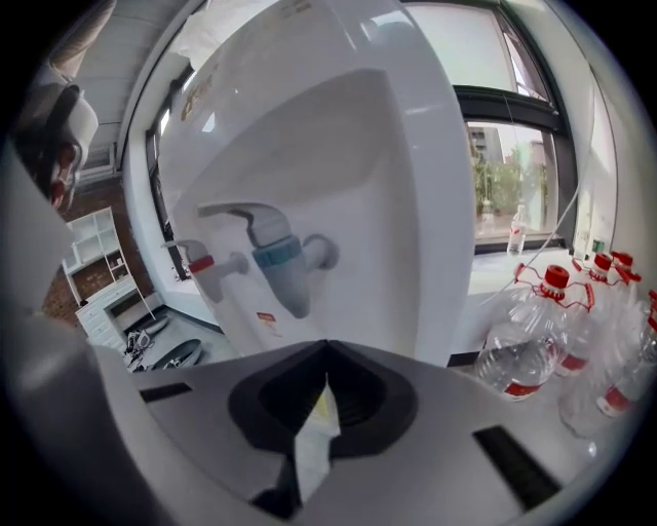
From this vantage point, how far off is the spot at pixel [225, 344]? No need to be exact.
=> Its depth is about 102 cm.
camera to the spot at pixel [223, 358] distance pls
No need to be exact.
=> 91 cm.
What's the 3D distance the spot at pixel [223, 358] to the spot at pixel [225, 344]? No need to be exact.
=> Best guess: 13 cm.
